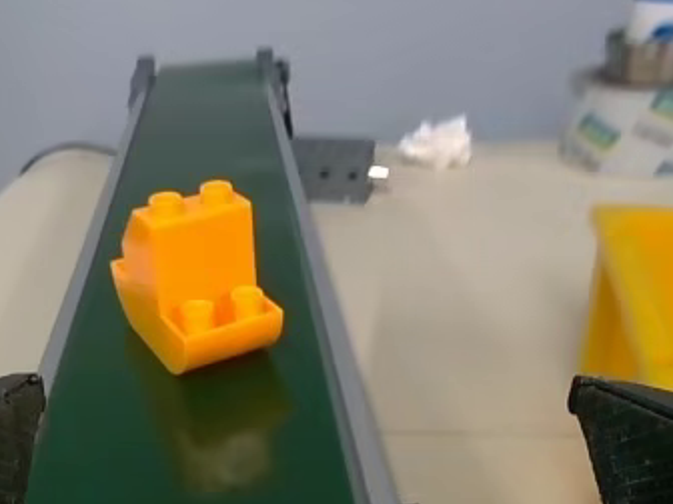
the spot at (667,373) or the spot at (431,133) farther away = spot at (431,133)
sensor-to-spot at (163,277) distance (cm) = 21.8
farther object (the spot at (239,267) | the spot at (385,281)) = spot at (385,281)
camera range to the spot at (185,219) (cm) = 21.8
